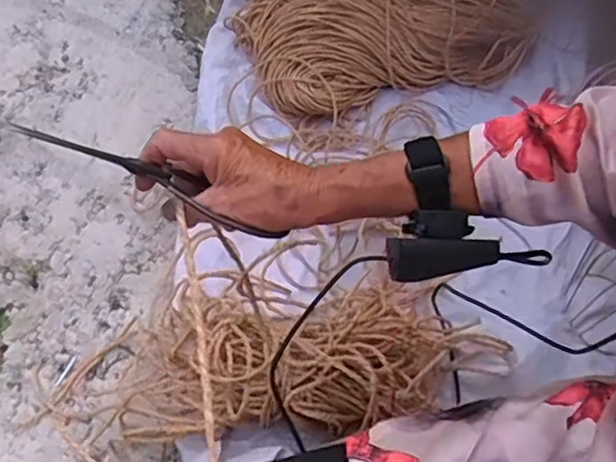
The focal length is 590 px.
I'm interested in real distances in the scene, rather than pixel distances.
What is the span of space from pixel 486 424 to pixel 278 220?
0.193 meters

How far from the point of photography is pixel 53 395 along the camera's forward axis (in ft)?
2.847

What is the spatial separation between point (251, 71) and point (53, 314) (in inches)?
21.35

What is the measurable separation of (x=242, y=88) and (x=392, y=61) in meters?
0.279

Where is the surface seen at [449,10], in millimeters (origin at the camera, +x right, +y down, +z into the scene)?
(252, -395, 1029)

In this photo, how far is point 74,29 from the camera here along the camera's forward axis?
3.906 ft

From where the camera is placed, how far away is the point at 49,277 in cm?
94.5

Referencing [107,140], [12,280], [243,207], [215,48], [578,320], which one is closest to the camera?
[243,207]

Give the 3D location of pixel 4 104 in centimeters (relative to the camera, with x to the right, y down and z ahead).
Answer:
(-58.0, -24.3, 110.6)

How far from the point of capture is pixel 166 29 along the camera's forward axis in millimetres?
1188

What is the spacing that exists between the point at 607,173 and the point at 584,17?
32.74 inches

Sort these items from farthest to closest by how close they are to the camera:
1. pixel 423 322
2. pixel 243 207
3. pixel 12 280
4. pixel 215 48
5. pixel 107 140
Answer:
pixel 215 48 > pixel 107 140 > pixel 12 280 > pixel 423 322 > pixel 243 207

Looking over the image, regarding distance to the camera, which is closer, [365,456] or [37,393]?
[365,456]

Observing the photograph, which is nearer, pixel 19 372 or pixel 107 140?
pixel 19 372

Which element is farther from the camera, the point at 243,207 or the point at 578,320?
the point at 578,320

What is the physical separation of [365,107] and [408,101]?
3.09 inches

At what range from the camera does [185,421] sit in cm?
75.3

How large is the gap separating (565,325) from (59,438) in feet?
2.348

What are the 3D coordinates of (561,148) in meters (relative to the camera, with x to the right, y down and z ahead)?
(0.159, -0.053, 0.373)

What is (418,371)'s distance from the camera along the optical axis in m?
0.759

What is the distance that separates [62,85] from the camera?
111.9cm

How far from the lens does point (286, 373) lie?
0.732m

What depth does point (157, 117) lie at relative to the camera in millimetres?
1072
